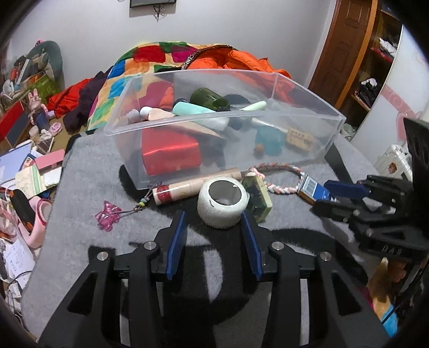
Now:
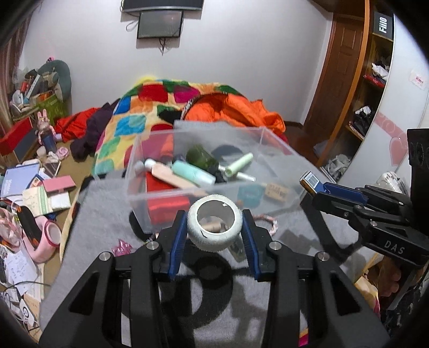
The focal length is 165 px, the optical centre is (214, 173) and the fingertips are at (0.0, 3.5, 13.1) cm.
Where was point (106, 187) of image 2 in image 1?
[94, 143]
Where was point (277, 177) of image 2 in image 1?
[298, 125]
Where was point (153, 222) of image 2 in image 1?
[150, 173]
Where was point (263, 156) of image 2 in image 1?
[279, 104]
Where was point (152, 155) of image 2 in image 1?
[148, 103]
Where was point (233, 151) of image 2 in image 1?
[243, 100]
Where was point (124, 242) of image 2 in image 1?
[112, 204]
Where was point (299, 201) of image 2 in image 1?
[324, 153]
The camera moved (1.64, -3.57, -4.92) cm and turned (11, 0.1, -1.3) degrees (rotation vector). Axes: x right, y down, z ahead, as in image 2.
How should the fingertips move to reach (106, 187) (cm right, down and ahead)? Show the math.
Match in image 1: (94, 143)
Lens distortion: too large to triangulate
Depth by eye ≈ 24.0 cm
Right of the camera ≈ -18.7 cm
Down from the camera ≈ 2.6 cm
From the fingertips = (right, down, depth) - fingertips = (-18.7, 2.6, 24.0) - (0.0, 3.5, 13.1) = (-18.7, -0.9, 10.9) cm
Between the fingers? no
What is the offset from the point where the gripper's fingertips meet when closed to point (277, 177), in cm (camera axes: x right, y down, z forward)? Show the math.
Match in image 1: (298, 125)
Lens distortion: too large to triangulate
Depth by eye ≈ 30.6 cm
Right of the camera ≈ 12.3 cm
Down from the camera ≈ 0.8 cm
From the fingertips = (right, down, depth) - fingertips = (12.3, 0.8, 30.6) - (0.0, 3.5, 13.1) = (12.3, -2.7, 17.5) cm
Between the fingers? no
